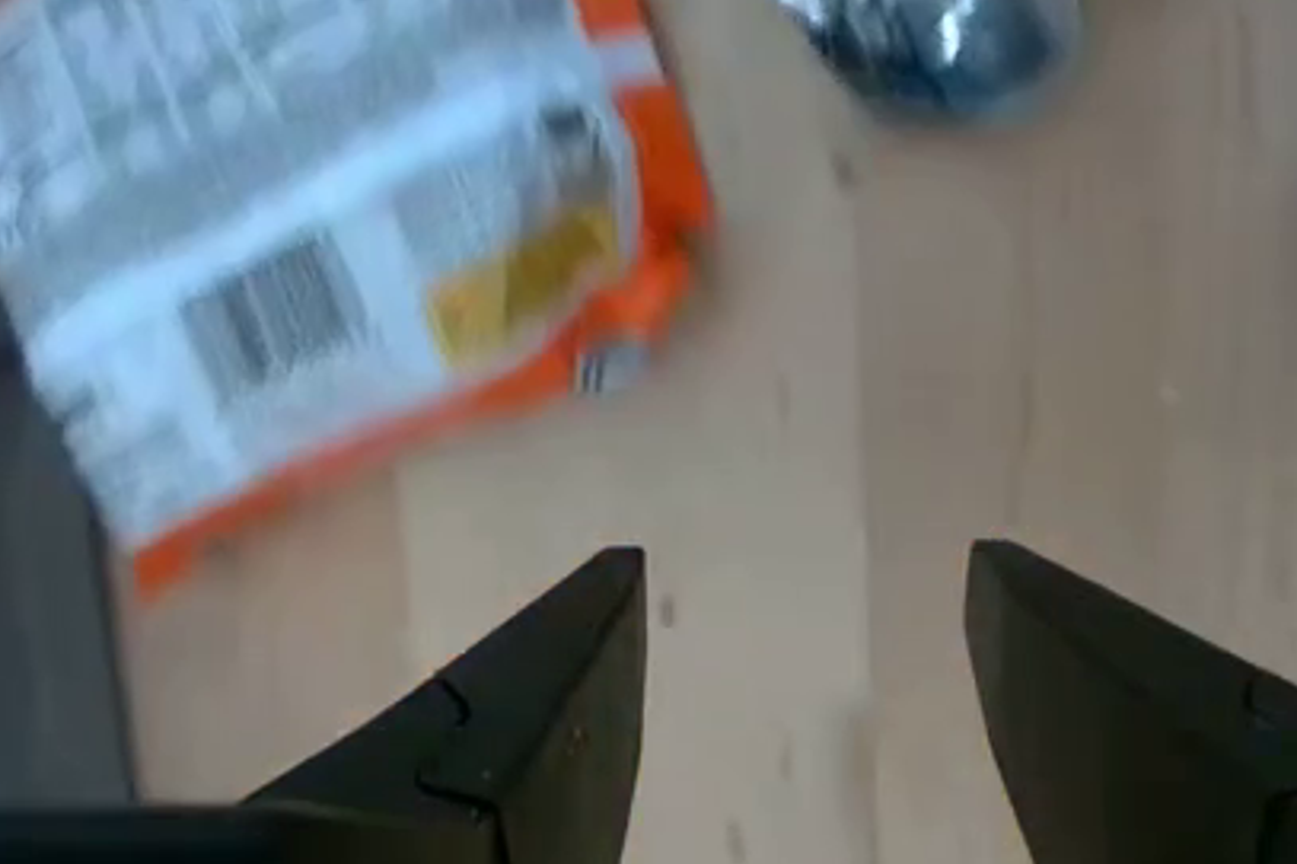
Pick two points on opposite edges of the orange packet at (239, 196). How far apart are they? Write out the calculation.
Physical size ≈ 12.4 cm
Opposite edges: (9, 300), (645, 14)
Size in the image = √((645 − 9)² + (300 − 14)²) = 697 px
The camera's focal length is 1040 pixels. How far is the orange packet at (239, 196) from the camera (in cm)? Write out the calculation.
Depth = focal length × physical size ÷ size in the image = 1040 × 12.4 ÷ 697 = 18.5 cm
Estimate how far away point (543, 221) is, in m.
0.17
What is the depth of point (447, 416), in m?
0.18
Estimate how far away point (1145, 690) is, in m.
0.07
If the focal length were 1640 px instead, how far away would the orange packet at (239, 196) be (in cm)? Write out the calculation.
Depth = focal length × physical size ÷ size in the image = 1640 × 12.4 ÷ 697 = 29.2 cm
